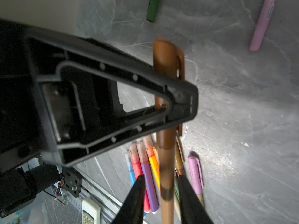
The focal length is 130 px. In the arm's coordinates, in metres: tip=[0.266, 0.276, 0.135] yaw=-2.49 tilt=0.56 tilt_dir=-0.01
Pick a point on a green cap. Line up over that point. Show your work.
Green cap: at (152, 11)
Going straight down, the gripper lands at: (159, 180)
Offset right in the image: about -0.063 m
Offset up in the image: about 0.175 m
Image right, in the arm's axes = (cos(yaw), sin(yaw)) = (cos(-2.49), sin(-2.49)) = (-0.795, -0.606)
Image up, in the arm's axes = (-sin(yaw), cos(yaw)) = (0.606, -0.795)
Move = offset right * image right + offset up * image up = -0.063 * (-0.795, -0.606) + 0.175 * (0.606, -0.795) = (0.156, -0.101) m
Target = tip + move = (0.266, 0.276) + (0.156, -0.101) = (0.422, 0.175) m
Distance to move = sqrt(0.156^2 + (-0.101)^2) = 0.186 m
Lined up before moving (within 0.02 m)? 0.186 >= 0.02, so no
